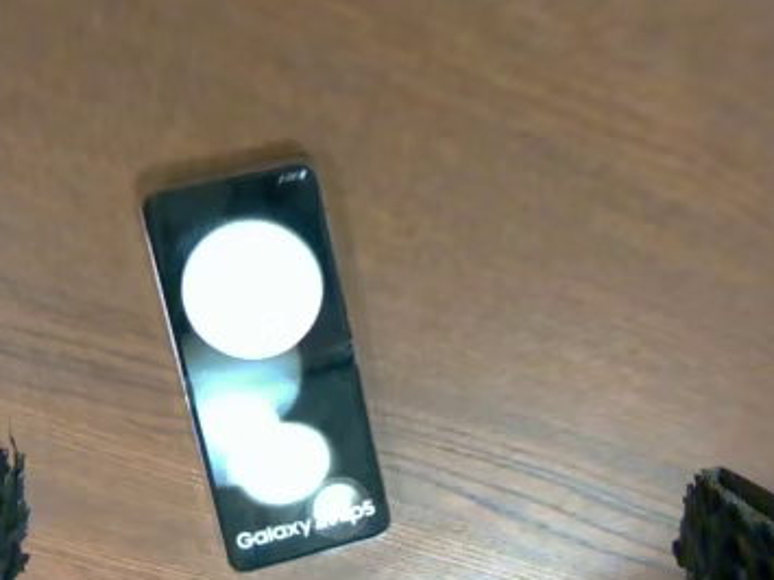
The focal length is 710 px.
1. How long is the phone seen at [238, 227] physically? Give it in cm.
17.0 cm end to end.
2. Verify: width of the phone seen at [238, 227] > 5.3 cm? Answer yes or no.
Yes.
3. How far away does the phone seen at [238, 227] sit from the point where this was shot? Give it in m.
The phone seen at [238, 227] sits about 0.308 m away.
